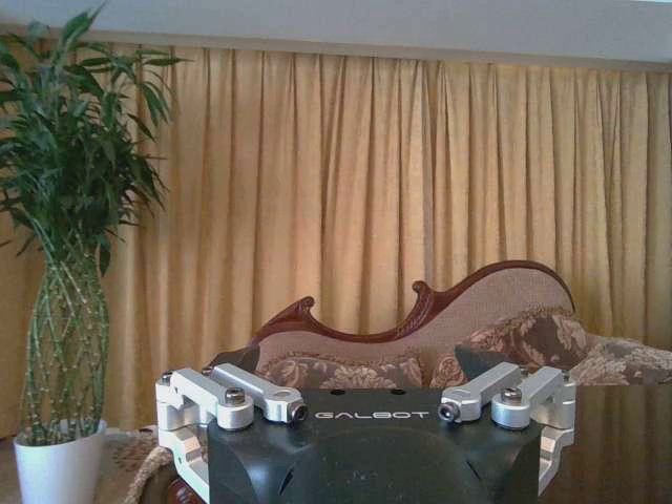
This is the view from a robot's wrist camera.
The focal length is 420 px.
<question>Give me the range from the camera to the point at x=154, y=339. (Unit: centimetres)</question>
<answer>241.1 centimetres</answer>
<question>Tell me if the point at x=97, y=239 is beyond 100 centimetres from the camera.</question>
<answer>Yes</answer>
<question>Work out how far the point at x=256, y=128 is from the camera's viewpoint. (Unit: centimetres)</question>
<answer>252.2 centimetres</answer>
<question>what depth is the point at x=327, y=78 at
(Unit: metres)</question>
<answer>2.565 metres</answer>
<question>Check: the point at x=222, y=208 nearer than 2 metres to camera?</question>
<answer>No</answer>
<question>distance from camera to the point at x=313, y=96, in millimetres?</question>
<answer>2532 millimetres</answer>
